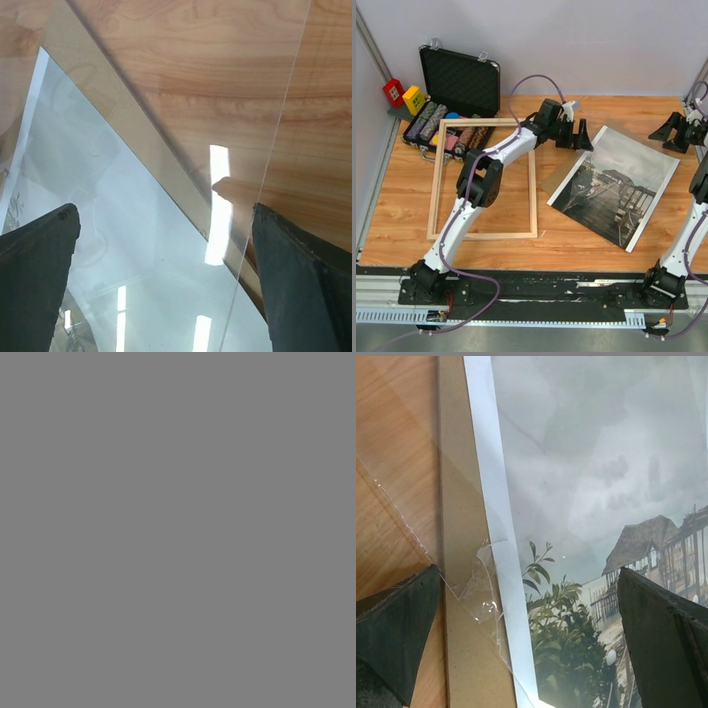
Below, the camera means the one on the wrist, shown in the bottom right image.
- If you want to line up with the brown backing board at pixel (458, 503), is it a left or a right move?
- Left
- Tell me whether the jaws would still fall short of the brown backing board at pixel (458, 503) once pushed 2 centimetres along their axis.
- Yes
